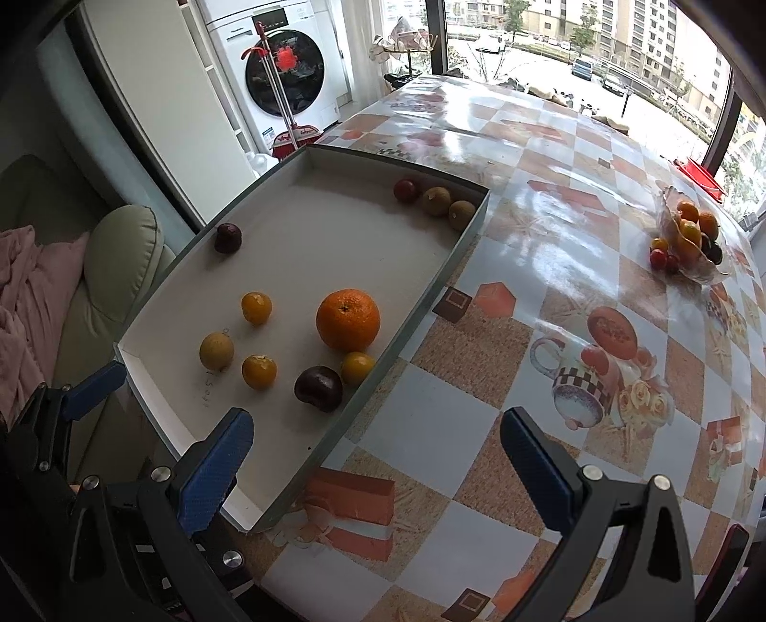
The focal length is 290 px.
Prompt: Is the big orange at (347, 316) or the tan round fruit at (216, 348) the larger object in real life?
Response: the big orange

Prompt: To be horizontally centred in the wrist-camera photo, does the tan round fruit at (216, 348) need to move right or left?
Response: right

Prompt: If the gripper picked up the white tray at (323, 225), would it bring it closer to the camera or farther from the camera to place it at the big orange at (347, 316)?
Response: closer

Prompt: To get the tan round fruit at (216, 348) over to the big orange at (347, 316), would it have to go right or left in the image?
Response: right

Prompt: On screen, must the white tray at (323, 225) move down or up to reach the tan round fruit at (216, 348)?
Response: down

